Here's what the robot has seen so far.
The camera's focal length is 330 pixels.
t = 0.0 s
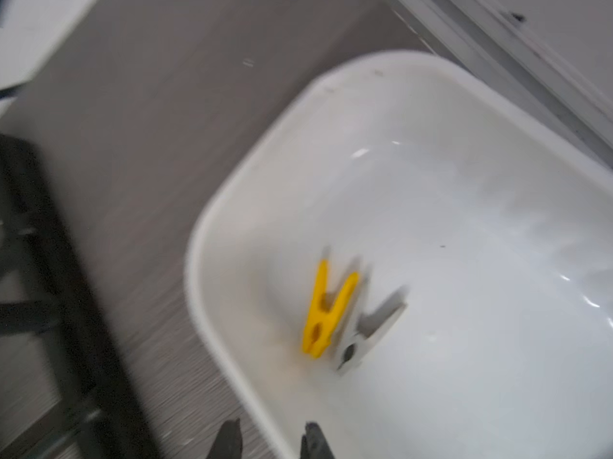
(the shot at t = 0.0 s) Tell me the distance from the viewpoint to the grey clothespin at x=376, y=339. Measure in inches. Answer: 7.7 inches.
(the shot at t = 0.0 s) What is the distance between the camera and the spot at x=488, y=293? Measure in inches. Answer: 7.4 inches.
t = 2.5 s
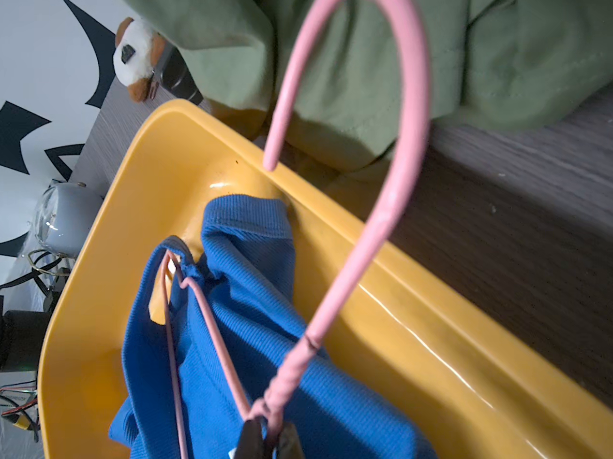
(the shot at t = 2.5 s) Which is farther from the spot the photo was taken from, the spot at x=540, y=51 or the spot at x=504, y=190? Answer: The spot at x=504, y=190.
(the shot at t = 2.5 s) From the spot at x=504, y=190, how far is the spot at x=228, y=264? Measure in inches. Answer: 5.4 inches.
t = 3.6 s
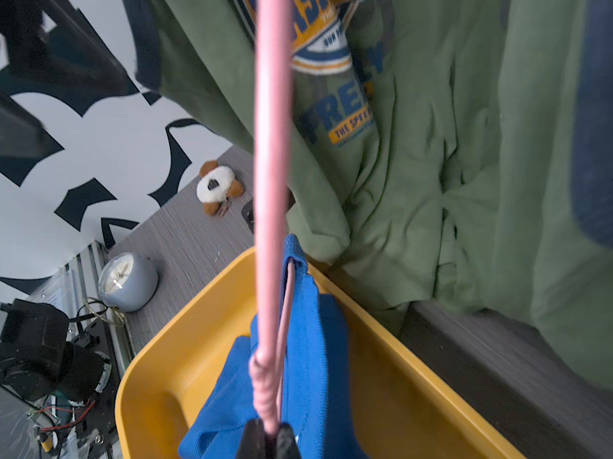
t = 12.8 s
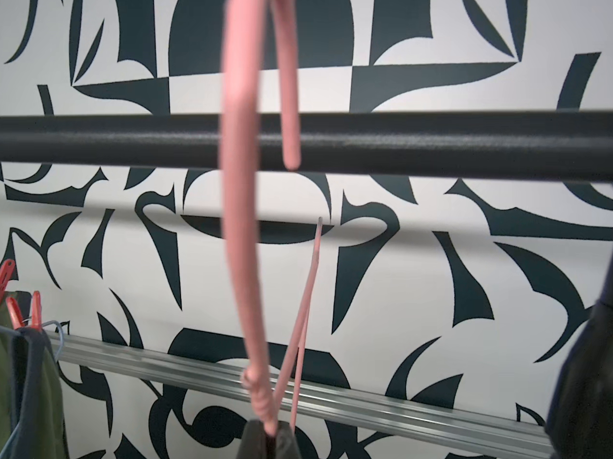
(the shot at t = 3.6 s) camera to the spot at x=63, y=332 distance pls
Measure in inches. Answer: 14.5 inches.
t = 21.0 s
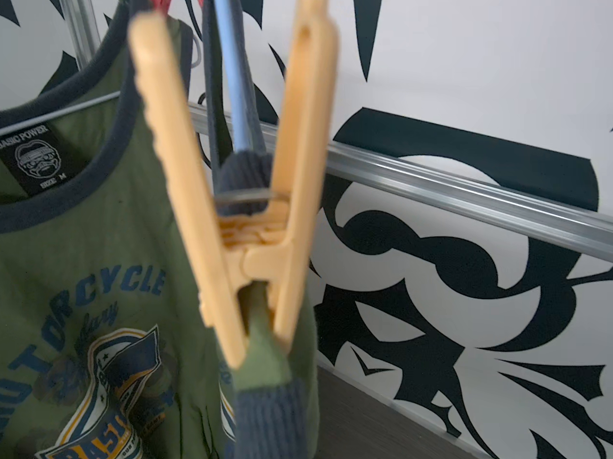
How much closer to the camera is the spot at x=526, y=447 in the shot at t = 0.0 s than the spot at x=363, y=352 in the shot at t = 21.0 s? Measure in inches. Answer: 17.2 inches.
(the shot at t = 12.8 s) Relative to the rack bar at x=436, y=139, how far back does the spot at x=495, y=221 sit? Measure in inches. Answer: 10.6 inches.
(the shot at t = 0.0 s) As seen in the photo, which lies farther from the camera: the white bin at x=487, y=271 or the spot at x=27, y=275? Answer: The spot at x=27, y=275.
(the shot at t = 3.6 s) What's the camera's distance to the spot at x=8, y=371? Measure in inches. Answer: 12.4 inches.
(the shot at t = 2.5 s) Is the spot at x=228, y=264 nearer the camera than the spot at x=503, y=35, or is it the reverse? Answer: The spot at x=503, y=35.
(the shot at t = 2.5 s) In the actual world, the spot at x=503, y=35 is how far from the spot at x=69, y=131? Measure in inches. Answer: 25.2 inches.
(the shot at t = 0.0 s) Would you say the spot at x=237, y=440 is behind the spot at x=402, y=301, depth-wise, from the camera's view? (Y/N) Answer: N.
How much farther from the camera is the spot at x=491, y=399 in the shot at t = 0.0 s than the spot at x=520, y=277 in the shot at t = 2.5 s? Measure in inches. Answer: 1.3 inches.
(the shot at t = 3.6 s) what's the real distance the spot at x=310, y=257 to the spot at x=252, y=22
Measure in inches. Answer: 8.4 inches.
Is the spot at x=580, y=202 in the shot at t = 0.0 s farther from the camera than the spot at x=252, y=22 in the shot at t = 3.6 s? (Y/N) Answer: N.
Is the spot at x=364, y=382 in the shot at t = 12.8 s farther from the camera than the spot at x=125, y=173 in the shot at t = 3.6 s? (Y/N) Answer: N.
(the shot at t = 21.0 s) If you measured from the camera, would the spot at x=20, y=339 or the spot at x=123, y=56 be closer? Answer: The spot at x=20, y=339.
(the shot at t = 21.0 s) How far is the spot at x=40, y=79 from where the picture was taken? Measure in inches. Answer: 19.3 inches.
